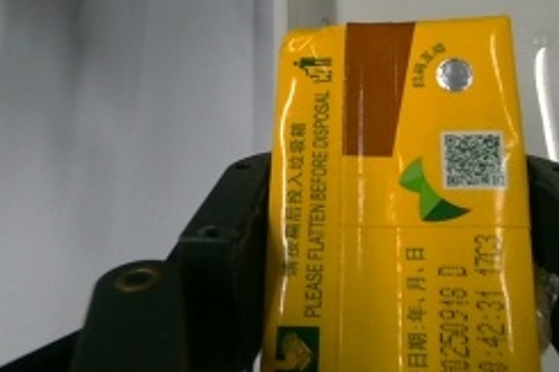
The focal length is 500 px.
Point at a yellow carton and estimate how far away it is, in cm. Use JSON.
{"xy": [402, 338], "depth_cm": 6.2}
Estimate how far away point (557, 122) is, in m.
0.193
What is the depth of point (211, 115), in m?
0.204
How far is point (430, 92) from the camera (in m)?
0.072
